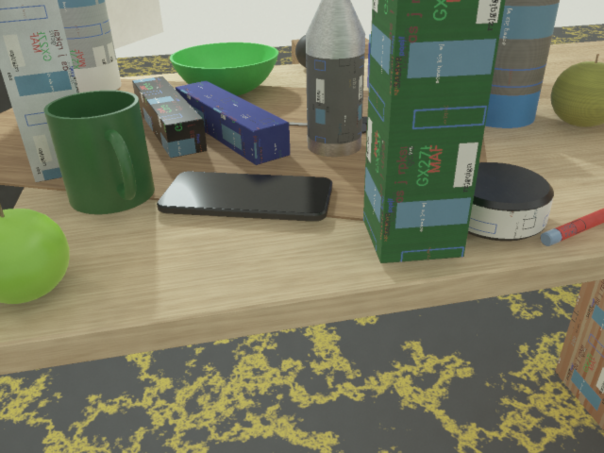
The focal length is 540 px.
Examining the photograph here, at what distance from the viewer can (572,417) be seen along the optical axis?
1.409 meters

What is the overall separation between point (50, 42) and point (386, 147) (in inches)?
13.25

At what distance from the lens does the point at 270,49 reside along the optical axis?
2.666ft

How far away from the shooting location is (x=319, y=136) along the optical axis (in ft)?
1.907

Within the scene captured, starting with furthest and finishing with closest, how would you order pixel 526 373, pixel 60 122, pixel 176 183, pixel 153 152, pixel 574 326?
pixel 526 373, pixel 574 326, pixel 153 152, pixel 176 183, pixel 60 122

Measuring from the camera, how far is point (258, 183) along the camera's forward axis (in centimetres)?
51.8

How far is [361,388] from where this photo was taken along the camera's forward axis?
150.8 cm

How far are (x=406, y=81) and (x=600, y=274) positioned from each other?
0.773 feet

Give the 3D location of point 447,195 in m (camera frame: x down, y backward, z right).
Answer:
(-0.022, -0.388, 0.105)

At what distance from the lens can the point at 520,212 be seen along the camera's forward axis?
1.374ft

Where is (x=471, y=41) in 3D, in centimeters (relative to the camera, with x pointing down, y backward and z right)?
(-11.4, -33.3, 10.4)

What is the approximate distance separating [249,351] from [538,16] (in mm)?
1289

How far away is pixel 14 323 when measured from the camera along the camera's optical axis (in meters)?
0.367

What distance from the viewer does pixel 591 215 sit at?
0.451 m

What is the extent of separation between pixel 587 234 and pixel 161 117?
17.21 inches

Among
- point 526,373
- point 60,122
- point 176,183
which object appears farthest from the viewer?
point 526,373

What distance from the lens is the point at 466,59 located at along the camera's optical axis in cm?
33.8

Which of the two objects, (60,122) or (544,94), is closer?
(60,122)

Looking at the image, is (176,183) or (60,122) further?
(176,183)

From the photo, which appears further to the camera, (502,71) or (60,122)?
(502,71)

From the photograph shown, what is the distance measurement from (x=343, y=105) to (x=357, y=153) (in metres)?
0.060

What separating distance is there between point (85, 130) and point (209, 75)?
0.306 meters

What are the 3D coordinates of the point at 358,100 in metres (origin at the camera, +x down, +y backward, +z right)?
(-0.132, -0.566, 0.059)
